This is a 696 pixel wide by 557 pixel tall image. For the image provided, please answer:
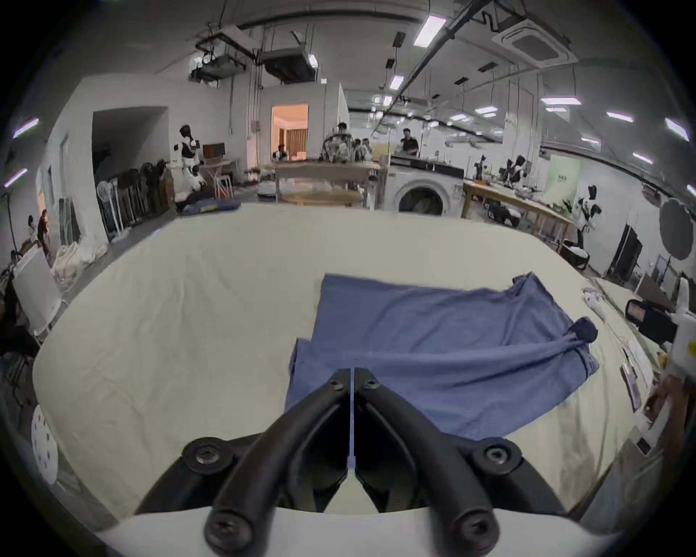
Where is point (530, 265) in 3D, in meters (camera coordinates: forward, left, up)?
(0.596, -0.705, 0.052)

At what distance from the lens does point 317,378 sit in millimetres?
245

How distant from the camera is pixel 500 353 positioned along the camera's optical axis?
0.27m

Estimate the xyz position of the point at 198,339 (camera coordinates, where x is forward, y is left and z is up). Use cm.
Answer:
(26.4, 24.0, -9.7)

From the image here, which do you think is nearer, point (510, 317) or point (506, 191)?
point (510, 317)

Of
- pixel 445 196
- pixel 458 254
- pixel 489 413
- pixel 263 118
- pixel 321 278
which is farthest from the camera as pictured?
pixel 263 118

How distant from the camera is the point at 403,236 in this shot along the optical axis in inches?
26.43

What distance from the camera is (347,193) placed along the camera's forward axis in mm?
1847

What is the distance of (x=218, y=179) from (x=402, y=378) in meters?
4.53

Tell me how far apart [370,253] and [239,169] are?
6071 millimetres

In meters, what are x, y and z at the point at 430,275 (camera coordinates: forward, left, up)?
(0.481, -0.202, 0.008)

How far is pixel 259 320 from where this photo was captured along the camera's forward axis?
0.32m

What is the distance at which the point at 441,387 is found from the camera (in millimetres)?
242

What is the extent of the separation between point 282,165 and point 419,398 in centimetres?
160.2

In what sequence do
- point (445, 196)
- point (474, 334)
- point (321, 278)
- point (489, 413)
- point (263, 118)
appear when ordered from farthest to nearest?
1. point (263, 118)
2. point (445, 196)
3. point (321, 278)
4. point (474, 334)
5. point (489, 413)

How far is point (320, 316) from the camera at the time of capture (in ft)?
1.11

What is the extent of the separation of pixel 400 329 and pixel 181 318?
0.39 meters

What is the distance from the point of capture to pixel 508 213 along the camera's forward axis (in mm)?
3263

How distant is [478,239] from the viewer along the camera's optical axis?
2.426 feet

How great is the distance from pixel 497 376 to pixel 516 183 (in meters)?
4.71

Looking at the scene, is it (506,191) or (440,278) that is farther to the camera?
(506,191)

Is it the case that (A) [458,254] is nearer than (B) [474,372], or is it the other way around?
(B) [474,372]

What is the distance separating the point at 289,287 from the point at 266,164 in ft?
4.59
